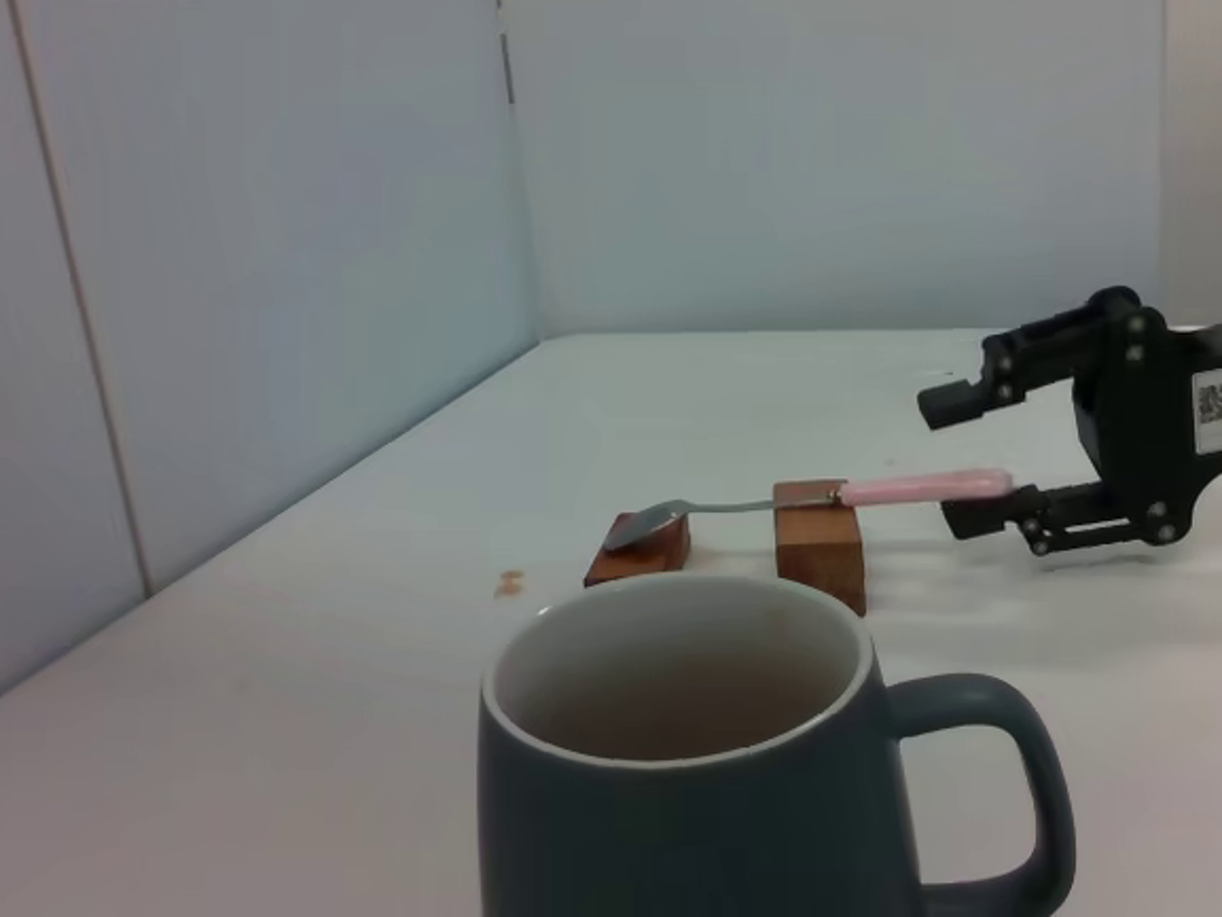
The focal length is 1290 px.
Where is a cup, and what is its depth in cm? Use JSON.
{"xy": [678, 793], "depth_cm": 21.6}
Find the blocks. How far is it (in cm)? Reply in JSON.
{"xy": [820, 543], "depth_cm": 46.3}
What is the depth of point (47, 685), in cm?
51.0
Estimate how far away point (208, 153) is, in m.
0.62
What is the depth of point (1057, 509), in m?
0.49
